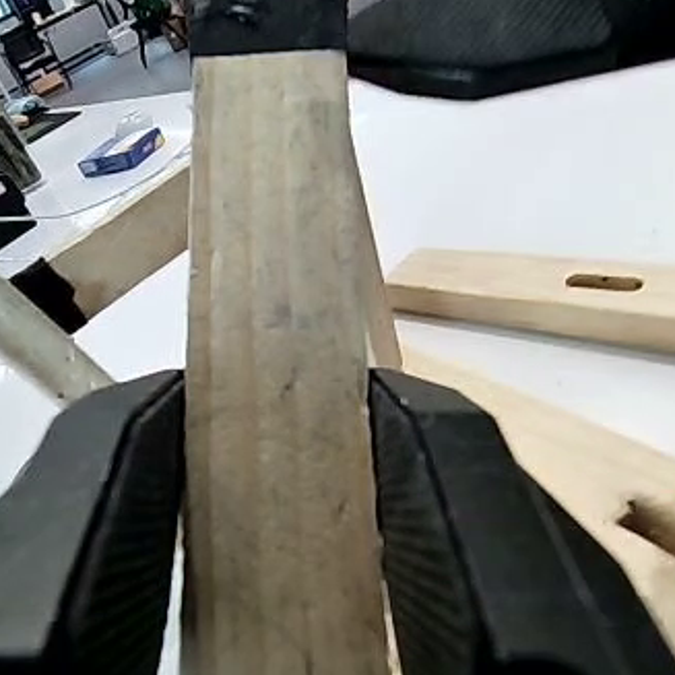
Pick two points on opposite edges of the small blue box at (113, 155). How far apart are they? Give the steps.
Physical size ≈ 12.3 cm
Edge pixels: (78, 164), (162, 143)
Apparent size = √((162 - 78)² + (164 - 143)²) = 87 px
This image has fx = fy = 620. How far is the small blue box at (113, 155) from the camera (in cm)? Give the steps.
Distance = focal length · physical size / apparent size = 620 · 12.3 / 87 = 87.7 cm
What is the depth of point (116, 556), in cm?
6.3
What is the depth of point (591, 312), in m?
0.265
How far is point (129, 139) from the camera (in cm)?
85.0
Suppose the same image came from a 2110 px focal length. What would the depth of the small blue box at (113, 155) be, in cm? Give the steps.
Distance = focal length · physical size / apparent size = 2110 · 12.3 / 87 = 298.3 cm
